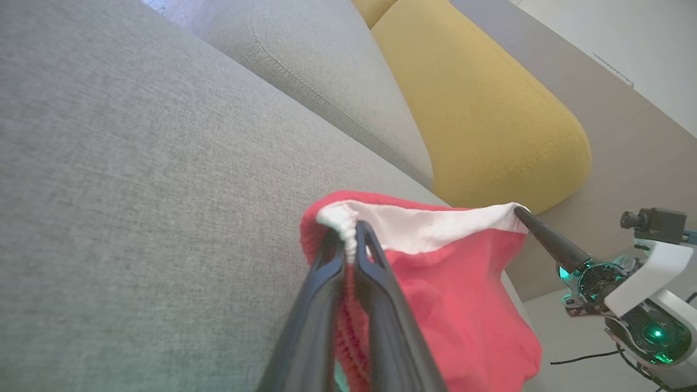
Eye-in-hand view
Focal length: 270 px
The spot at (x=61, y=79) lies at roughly 11 cm from the camera.
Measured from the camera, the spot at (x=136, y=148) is 12 cm away.
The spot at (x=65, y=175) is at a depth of 9 cm.
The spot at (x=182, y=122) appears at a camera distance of 15 cm.
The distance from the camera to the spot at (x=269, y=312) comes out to 12 cm.
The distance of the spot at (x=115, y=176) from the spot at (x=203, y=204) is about 4 cm.
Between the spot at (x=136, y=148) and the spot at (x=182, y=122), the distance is 4 cm.
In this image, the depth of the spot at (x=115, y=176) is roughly 10 cm.
